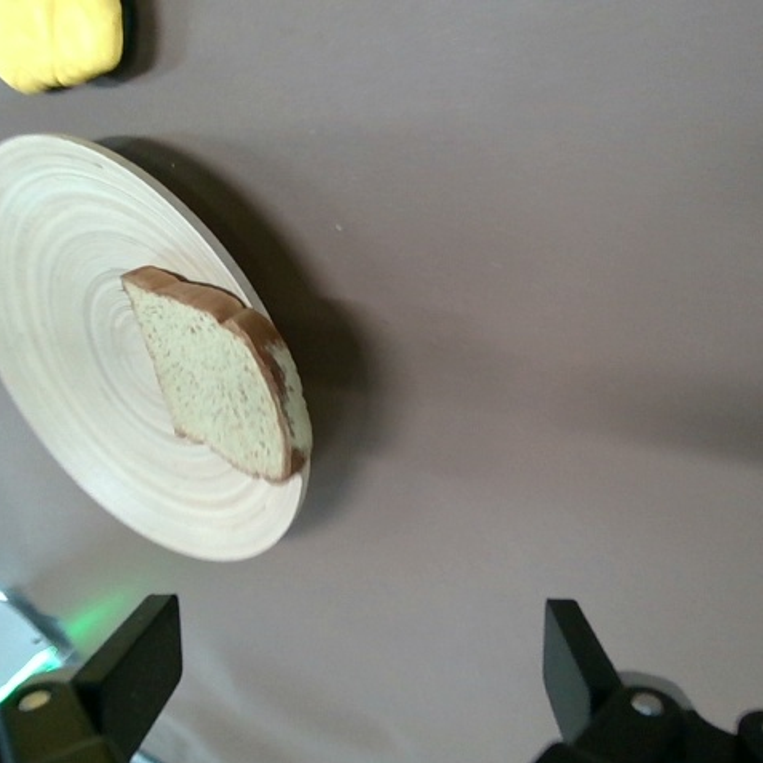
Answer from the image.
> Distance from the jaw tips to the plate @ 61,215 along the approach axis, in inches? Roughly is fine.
Looks like 9 inches.
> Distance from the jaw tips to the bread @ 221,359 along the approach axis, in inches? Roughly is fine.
Looks like 6 inches.
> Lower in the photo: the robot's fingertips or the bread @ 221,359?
The robot's fingertips are lower in the photo.
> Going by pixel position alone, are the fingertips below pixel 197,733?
No.
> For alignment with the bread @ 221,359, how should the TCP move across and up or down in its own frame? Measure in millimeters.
It's 83 millimeters left and 56 millimeters up in the gripper's frame.
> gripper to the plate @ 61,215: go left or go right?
Left.
